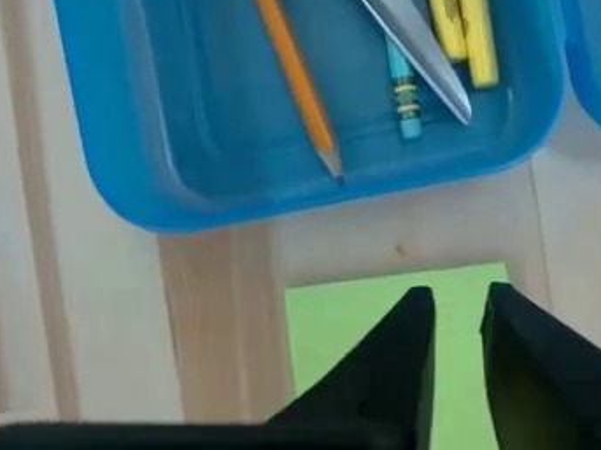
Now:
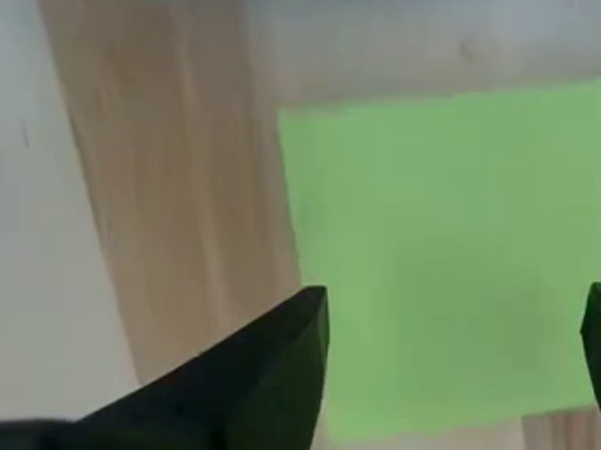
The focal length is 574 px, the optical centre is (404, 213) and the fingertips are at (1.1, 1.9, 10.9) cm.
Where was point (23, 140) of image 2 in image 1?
[139, 311]
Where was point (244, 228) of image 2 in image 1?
[262, 358]
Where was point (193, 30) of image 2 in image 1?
[240, 249]
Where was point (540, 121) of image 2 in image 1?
[450, 293]
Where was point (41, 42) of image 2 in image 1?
[156, 264]
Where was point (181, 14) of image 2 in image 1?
[234, 242]
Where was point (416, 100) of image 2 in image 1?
[370, 282]
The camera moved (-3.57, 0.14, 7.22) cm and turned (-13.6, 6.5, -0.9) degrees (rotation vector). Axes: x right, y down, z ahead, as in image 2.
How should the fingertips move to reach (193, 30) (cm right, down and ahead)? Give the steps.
In image 1: (240, 249)
Lens distortion: small
With the camera's turn undone = (240, 249) rotated by (13.6, -6.5, 0.9) degrees = (164, 107)
Shift in y = 107 - 30 = 77 px
Pixels from centre = 107 - 213 = -106 px
Depth = (focal length * move down - pixels from centre * move ahead) / shift = (574 * 0.14 - (-106) * 7.22) / 77 = (80.36 - (-765.32)) / 77 = 845.68 / 77 = 11.0 cm
Right of the camera = (x - centre x) * depth / focal length = (193 - 404) * 11.0 / 574 = -4.0 cm
Down from the camera = (y - centre y) * depth / focal length = (30 - 213) * 11.0 / 574 = -3.5 cm
Offset = (right, down, depth) - fingertips = (-4.0, -3.5, 11.0) - (1.1, 1.9, 10.9) = (-5.1, -5.4, 0.1) cm
Between the fingers? no
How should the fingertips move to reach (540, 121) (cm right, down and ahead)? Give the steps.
In image 1: (450, 293)
Lens distortion: small
With the camera's turn undone = (450, 293) rotated by (13.6, -6.5, 0.9) degrees = (384, 156)
Shift in x = 384 - 540 = -156 px
Pixels from centre = 384 - 404 = -20 px
Depth = (focal length * move right - pixels from centre * move ahead) / shift = (574 * (-3.57) - (-20) * 7.22) / (-156) = (-2049.18 - (-144.4)) / (-156) = -1904.78 / (-156) = 12.2 cm
Right of the camera = (x - centre x) * depth / focal length = (540 - 404) * 12.2 / 574 = 2.9 cm
Down from the camera = (y - centre y) * depth / focal length = (121 - 213) * 12.2 / 574 = -2.0 cm
Offset = (right, down, depth) - fingertips = (2.9, -2.0, 12.2) - (1.1, 1.9, 10.9) = (1.8, -3.9, 1.3) cm
Between the fingers? no
